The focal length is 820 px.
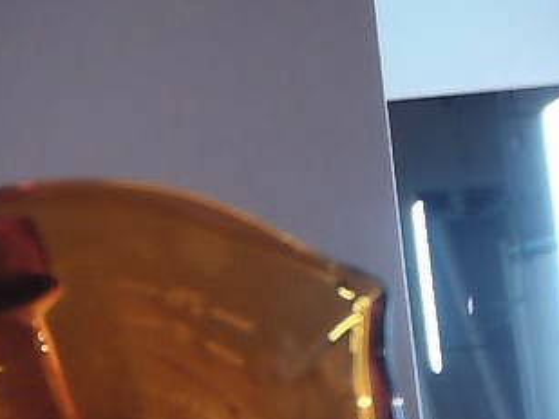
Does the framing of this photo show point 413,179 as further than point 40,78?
Yes

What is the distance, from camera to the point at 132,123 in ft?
1.597

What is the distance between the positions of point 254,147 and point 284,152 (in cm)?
1.8

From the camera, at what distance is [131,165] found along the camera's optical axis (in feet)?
1.581

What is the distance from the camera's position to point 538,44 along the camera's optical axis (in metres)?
2.006

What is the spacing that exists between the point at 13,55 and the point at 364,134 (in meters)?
0.218

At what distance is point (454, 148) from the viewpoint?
3.783 meters

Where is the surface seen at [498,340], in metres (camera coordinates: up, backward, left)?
(-0.578, -3.770, -0.950)

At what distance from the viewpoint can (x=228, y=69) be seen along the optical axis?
494mm

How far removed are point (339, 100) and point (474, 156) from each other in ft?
11.174

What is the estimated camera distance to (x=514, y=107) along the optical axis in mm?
3808

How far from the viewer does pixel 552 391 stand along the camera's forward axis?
377.2cm

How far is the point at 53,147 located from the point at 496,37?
166.7 cm

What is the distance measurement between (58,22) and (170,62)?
0.246ft

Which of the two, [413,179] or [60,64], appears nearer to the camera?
[60,64]

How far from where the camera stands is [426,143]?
12.363 ft

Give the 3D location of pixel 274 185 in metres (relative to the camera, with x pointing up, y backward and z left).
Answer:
(0.014, -0.482, 0.003)

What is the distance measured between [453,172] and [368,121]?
3371mm

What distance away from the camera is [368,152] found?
19.18 inches

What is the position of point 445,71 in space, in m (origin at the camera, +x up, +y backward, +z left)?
(0.321, -1.990, -0.381)
